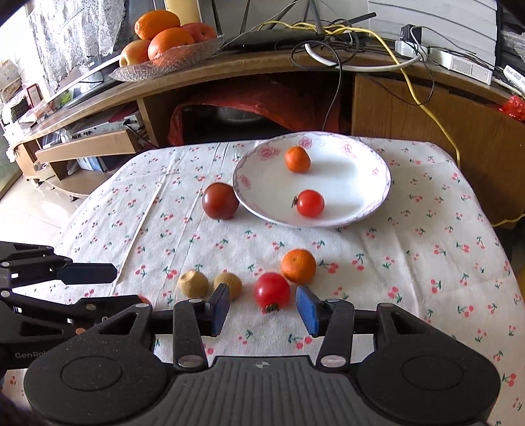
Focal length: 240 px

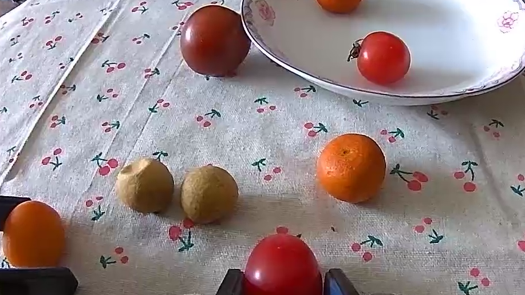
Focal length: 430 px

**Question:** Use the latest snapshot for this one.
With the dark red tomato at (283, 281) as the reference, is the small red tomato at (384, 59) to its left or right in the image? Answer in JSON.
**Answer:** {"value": "right"}

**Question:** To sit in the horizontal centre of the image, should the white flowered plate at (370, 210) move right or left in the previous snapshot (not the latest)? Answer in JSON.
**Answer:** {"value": "left"}

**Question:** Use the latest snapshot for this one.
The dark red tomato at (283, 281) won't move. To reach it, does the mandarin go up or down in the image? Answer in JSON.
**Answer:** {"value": "down"}

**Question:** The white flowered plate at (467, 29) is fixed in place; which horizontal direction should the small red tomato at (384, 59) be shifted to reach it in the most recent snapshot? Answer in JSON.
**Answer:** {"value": "right"}

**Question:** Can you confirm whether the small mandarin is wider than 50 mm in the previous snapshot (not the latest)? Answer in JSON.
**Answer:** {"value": false}

